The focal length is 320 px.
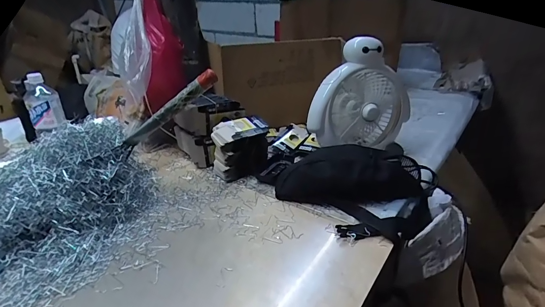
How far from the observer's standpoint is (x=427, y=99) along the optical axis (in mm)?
1202

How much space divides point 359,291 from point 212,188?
35.6 centimetres

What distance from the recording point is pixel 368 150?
2.116 feet

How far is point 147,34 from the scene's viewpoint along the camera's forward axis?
2.348 ft

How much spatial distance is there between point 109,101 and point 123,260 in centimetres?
59.1

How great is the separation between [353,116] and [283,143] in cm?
19.1

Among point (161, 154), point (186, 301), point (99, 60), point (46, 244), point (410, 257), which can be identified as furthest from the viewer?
point (99, 60)

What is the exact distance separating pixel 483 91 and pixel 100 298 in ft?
4.631

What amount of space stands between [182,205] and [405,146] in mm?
573

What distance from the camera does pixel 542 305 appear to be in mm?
791

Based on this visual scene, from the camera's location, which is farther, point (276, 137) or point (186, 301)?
point (276, 137)

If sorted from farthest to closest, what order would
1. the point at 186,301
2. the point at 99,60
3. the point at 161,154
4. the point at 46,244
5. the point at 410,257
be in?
the point at 99,60
the point at 161,154
the point at 410,257
the point at 46,244
the point at 186,301

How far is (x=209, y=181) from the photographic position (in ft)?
2.278

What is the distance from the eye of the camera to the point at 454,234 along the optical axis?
23.46 inches

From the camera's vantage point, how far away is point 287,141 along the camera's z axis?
2.725 ft

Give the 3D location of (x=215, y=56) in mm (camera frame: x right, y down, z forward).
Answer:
(-148, -249, 819)

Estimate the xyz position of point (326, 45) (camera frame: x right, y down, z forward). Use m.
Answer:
(0.154, -0.309, 0.909)

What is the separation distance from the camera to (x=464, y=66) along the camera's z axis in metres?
1.470

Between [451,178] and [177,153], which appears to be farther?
[451,178]

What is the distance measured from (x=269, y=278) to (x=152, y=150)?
52.1 centimetres

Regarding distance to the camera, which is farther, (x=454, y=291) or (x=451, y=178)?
(x=451, y=178)

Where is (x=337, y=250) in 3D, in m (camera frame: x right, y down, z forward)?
(0.105, 0.157, 0.513)

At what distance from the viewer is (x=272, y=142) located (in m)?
0.839
